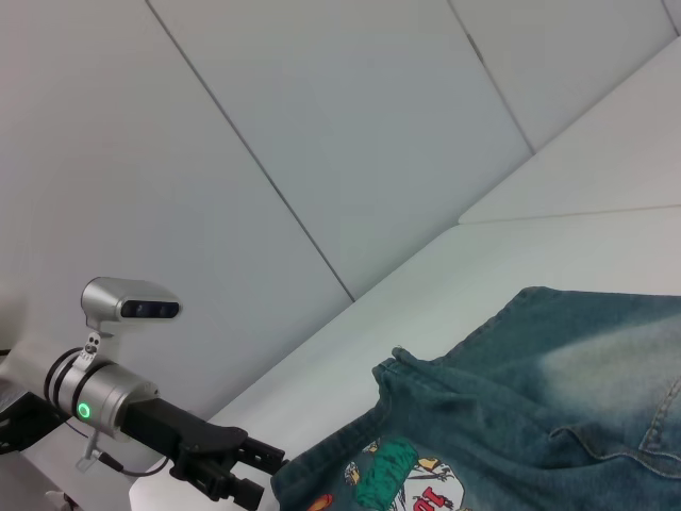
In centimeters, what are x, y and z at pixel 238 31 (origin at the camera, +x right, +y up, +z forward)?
(-14.2, 29.8, 85.7)

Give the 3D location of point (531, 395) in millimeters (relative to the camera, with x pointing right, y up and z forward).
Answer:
(140, -105, 492)

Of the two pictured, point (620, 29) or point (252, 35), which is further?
point (620, 29)

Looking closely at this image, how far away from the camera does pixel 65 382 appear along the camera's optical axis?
552 millimetres

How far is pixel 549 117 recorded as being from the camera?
1055 mm

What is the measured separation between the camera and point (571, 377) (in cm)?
48.2

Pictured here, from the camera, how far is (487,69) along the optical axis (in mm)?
1002

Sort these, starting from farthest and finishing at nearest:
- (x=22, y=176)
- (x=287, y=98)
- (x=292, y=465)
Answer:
(x=287, y=98)
(x=22, y=176)
(x=292, y=465)

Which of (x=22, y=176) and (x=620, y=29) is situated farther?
(x=620, y=29)

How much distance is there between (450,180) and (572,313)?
0.478 m

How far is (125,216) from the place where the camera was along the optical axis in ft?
2.748

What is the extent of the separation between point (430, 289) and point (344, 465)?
33.8 cm

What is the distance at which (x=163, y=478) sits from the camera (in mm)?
807

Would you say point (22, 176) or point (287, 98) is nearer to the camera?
point (22, 176)

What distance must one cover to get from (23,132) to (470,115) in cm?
62.4

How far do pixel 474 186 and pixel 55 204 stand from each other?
0.605 m

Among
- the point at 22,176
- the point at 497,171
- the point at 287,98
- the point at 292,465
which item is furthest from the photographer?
the point at 497,171

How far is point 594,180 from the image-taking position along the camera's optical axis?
81.1cm

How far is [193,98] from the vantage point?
0.847m

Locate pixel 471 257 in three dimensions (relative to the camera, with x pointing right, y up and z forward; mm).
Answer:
(163, 0, 837)

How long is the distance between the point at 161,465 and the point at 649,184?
0.674 m

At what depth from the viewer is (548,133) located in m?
1.059

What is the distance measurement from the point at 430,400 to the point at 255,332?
0.452m
